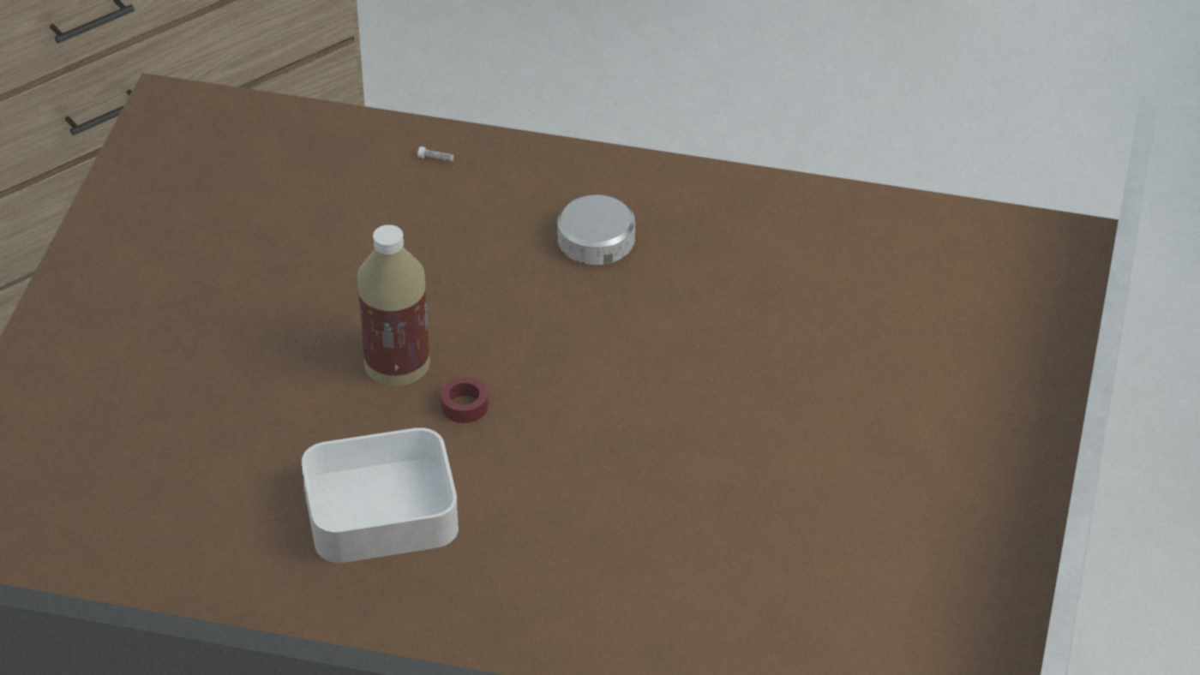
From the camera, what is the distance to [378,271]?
3.134 metres

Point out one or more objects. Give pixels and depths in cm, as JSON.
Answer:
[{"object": "tray", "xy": [380, 495], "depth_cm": 311.1}, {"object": "can", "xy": [596, 229], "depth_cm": 334.8}]

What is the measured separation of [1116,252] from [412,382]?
743 mm

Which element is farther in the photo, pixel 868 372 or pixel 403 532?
pixel 868 372

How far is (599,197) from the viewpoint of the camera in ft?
11.110

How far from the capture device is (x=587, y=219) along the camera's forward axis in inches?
132.29

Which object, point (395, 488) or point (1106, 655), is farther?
point (1106, 655)

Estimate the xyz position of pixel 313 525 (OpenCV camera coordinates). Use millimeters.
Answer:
(-284, 187, 3040)

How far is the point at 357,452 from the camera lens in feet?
10.243

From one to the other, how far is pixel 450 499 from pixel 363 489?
93 mm

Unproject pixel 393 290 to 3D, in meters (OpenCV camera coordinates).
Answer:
(-0.211, -0.048, 3.137)

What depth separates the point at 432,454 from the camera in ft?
10.293

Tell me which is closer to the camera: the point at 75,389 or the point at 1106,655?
the point at 75,389

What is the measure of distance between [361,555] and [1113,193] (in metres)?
2.103

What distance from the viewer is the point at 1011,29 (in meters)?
5.113

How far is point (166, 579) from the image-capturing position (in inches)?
119.51

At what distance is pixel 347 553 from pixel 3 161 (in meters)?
1.451

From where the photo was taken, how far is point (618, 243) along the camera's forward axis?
3.341 meters
